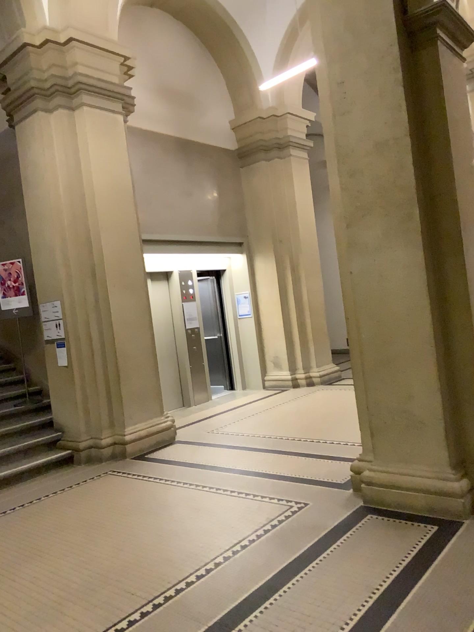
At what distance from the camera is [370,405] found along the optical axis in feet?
12.2

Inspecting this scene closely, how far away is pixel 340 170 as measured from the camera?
12.1 feet

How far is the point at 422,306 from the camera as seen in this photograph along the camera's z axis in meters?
3.40

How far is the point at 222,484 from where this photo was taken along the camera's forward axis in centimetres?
436

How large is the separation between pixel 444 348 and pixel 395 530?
119cm

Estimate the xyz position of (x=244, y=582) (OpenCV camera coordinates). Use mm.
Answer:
(45, 1449, 2777)

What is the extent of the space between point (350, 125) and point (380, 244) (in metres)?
0.84

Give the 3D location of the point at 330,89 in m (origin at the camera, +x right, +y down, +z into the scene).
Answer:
(0.67, -1.56, 3.70)

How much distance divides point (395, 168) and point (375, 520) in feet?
7.49

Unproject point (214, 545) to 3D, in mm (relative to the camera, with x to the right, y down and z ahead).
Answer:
(-131, 1467, 3252)

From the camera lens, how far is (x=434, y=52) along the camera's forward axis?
3518 millimetres

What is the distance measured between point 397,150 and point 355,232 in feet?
1.94

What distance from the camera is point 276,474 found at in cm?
443

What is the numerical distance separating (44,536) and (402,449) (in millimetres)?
2585

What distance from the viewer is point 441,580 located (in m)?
2.59

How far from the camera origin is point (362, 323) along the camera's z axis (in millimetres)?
3709

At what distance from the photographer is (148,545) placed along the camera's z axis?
3.37m

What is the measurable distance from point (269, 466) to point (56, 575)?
6.74 feet

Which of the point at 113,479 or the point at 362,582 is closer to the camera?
the point at 362,582
